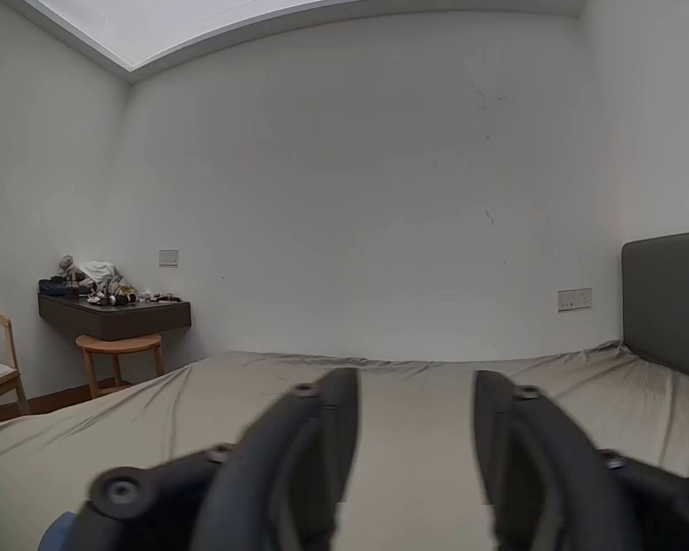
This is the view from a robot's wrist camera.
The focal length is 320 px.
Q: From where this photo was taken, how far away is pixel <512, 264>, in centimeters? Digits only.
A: 128.6
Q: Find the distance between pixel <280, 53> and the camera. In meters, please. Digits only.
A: 1.614
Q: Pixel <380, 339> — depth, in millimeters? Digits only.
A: 1465
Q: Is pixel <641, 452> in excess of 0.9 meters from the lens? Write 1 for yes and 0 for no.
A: 0
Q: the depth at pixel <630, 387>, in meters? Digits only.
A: 0.717
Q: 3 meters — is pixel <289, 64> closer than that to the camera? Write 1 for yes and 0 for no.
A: 1
